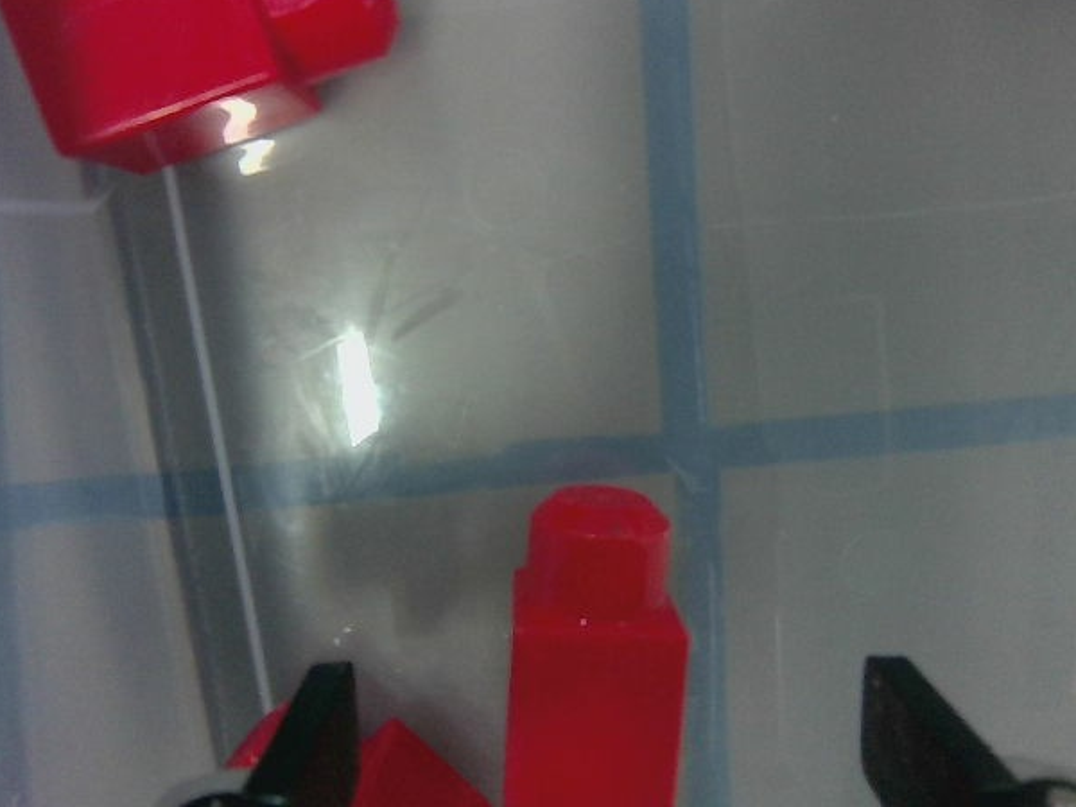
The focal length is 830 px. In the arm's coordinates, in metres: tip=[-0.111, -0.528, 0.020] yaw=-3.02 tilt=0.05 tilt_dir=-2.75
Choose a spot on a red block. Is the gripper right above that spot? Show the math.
Red block: at (599, 646)
Spot straight below the gripper: (603, 678)
Gap right in the image ~ -0.003 m
Gap up in the image ~ 0.012 m
Image right, in the arm's axes = (cos(yaw), sin(yaw)) = (cos(-3.02), sin(-3.02)) = (-0.993, -0.121)
Image up, in the arm's axes = (-sin(yaw), cos(yaw)) = (0.121, -0.993)
Move = gap right * image right + gap up * image up = -0.003 * (-0.993, -0.121) + 0.012 * (0.121, -0.993) = (0.004, -0.012) m
New position = tip + move = (-0.111, -0.528) + (0.004, -0.012) = (-0.107, -0.540) m
Distance to move = sqrt(0.004**2 + (-0.012)**2) = 0.013 m
Lined up (within 0.02 m)? 0.013 < 0.02, so yes
